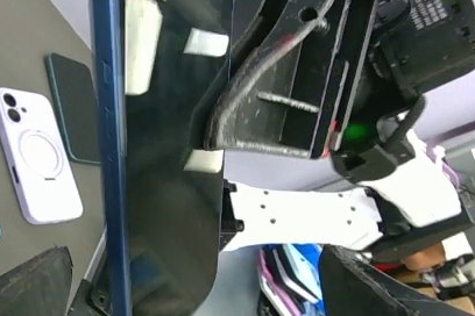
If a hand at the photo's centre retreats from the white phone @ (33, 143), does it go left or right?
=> right
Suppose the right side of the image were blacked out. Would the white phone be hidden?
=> no
